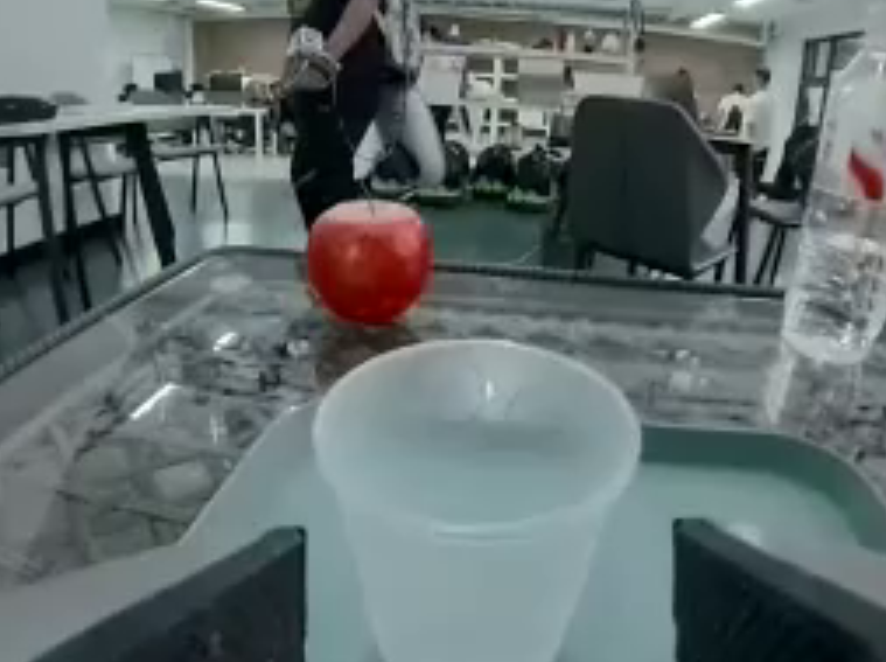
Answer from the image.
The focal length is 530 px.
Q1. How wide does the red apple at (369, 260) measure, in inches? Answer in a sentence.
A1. The red apple at (369, 260) measures 2.9in across.

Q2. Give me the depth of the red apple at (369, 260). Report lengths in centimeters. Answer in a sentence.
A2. The range from the camera to the red apple at (369, 260) is 30.2cm.

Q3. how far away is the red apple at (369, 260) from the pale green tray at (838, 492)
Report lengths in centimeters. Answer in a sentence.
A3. Between the pale green tray at (838, 492) and the red apple at (369, 260), the distance is 26.4cm.

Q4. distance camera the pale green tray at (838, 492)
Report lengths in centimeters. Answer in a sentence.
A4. The depth of the pale green tray at (838, 492) is 19.0cm.

